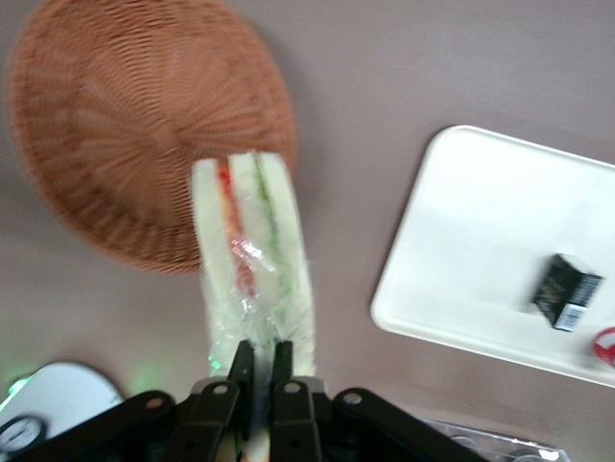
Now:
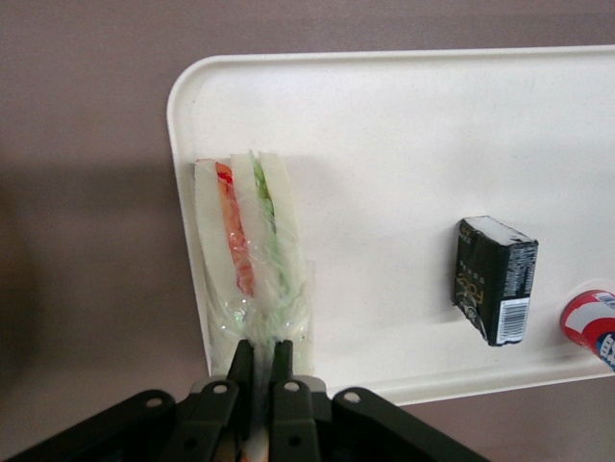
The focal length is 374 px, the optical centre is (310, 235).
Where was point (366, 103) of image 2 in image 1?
[533, 171]
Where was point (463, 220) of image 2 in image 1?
[557, 254]
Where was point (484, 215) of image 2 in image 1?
[573, 255]
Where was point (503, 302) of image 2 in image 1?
[569, 305]
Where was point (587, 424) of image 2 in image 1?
[584, 417]
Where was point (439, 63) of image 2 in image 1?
[583, 163]
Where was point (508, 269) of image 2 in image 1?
[580, 287]
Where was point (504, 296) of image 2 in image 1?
[572, 302]
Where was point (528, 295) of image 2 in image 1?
[585, 306]
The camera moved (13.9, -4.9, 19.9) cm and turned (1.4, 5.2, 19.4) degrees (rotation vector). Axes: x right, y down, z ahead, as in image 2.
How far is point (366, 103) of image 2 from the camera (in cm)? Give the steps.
Same point in image 1: (533, 171)
Lens distortion: small
Corrected for the turn = (533, 171) rotated by (-1.4, -5.2, -19.4) degrees = (459, 122)
Disparity in x = 459 − 366 = 93 px
Pixels from centre = 459 − 310 = 149 px
Depth = (focal length × move right − pixels from centre × move ahead) / disparity = (374 × 13.9 − 149 × 19.9) / 93 = (5198.6 − 2965.1) / 93 = 2233.5 / 93 = 24.0 cm
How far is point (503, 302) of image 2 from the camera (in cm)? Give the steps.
Same point in image 1: (569, 305)
Lens distortion: small
Corrected for the turn = (569, 305) rotated by (-1.4, -5.2, -19.4) degrees = (532, 230)
Disparity in y = 230 − 302 = -72 px
Pixels from centre = 230 − 235 = -5 px
Depth = (focal length × move down − pixels from centre × move ahead) / disparity = (374 × (-4.9) − (-5) × 19.9) / (-72) = (-1832.6 − (-99.5)) / (-72) = -1733.1 / (-72) = 24.1 cm
